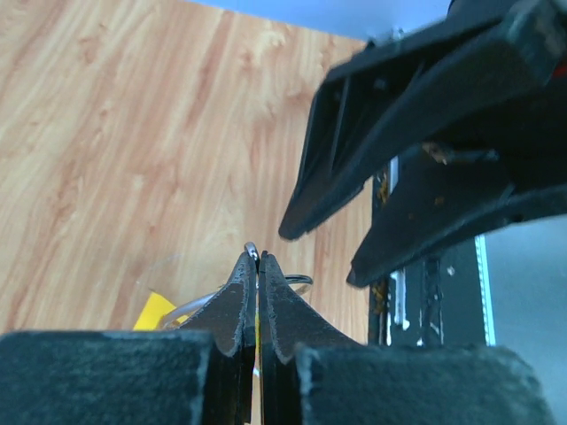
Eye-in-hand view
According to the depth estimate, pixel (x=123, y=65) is 0.536 m from the camera.
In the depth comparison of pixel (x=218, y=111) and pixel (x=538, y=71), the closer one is pixel (x=538, y=71).
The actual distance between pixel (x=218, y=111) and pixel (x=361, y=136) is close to 0.397 m.
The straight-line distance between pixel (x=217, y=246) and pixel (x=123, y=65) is 0.309 m.
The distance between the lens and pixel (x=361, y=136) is 0.169 m.
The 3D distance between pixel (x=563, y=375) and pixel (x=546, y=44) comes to 0.474 m.
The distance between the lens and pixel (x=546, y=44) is 0.113 m.
